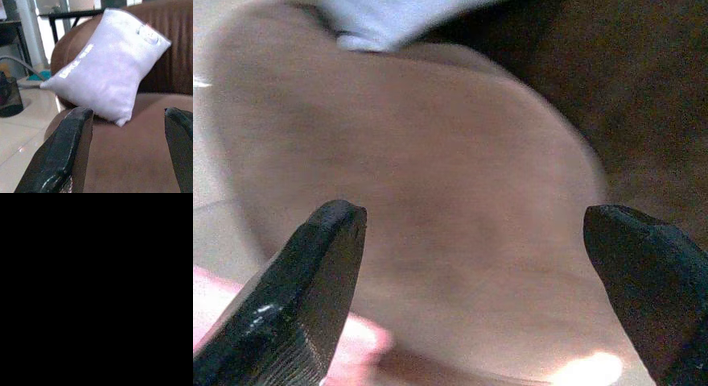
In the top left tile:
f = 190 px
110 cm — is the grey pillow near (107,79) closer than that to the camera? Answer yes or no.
yes
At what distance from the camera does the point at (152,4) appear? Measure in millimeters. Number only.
750
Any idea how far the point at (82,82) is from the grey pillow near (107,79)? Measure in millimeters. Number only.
67
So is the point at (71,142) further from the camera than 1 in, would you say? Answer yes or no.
yes
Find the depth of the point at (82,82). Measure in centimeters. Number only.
51.4
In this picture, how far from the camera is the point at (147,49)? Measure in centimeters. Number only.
60.3
